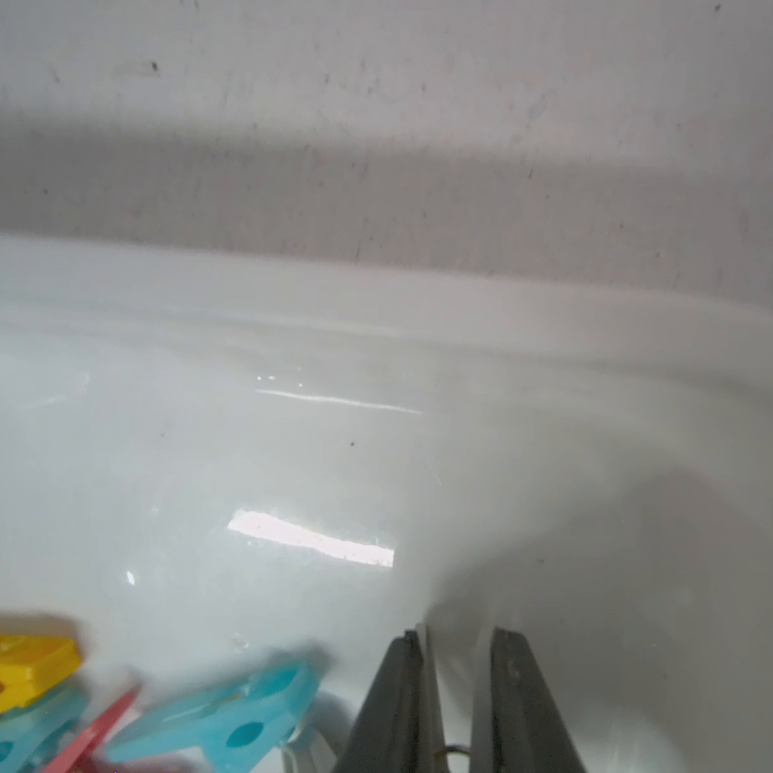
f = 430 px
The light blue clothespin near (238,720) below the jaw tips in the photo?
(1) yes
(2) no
1
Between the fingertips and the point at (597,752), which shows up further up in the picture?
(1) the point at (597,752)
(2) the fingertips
2
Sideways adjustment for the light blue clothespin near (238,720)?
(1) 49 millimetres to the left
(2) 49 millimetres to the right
1
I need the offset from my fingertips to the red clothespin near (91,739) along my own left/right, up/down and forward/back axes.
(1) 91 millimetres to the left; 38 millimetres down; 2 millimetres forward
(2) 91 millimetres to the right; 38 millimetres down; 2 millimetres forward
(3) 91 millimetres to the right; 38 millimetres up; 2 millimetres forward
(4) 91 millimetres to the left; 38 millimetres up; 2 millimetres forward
1
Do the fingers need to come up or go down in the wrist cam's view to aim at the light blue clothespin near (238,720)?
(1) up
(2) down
2
